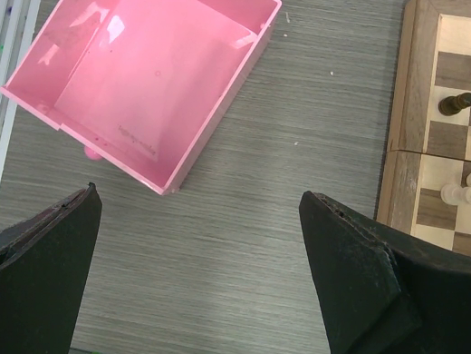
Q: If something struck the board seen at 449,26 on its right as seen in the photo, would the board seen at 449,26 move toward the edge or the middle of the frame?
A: the middle
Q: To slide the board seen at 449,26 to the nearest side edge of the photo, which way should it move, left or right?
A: right
